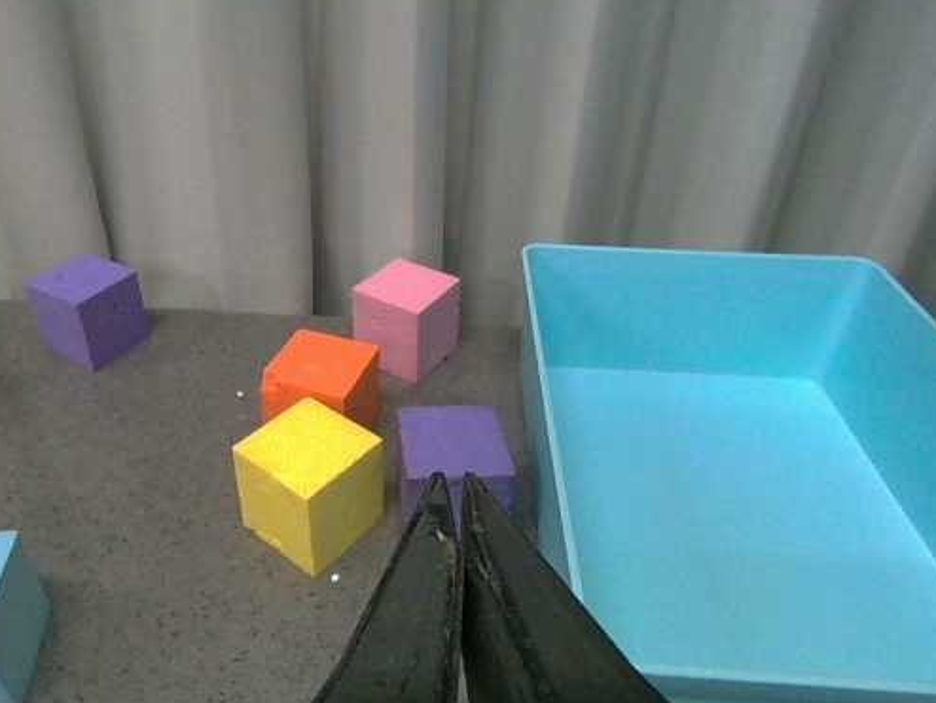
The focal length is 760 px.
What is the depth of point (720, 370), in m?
0.567
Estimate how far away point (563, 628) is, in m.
0.071
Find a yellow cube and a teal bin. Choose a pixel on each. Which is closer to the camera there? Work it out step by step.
Yellow cube: pixel (309, 467), depth ≈ 39.7 cm
Teal bin: pixel (753, 423), depth ≈ 52.0 cm
Depths: 39.7 < 52.0
Closer: yellow cube
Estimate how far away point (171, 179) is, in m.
0.594
